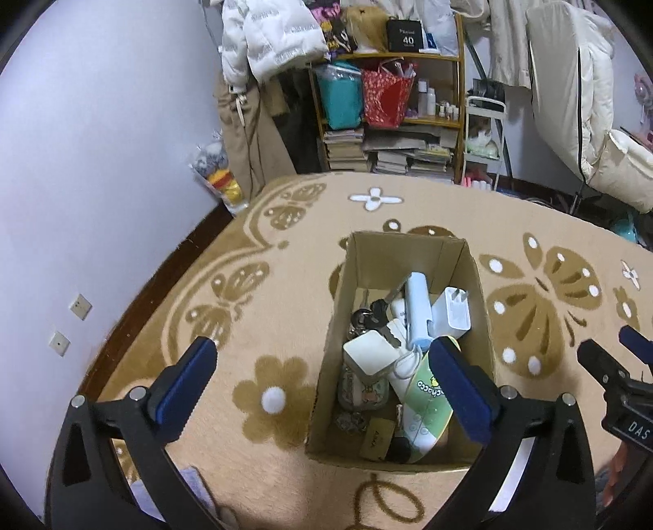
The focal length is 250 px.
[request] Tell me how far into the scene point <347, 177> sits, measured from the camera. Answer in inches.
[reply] Approx. 24.1 inches.
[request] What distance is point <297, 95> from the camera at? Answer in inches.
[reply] Approx. 43.5 inches.
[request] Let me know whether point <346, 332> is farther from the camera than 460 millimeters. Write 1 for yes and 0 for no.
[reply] 0
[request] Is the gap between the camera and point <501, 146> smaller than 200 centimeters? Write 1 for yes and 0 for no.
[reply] 1
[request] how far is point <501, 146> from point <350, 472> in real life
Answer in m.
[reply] Approx. 1.493 meters.
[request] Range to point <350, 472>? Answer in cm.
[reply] Approx. 20.0 centimeters.
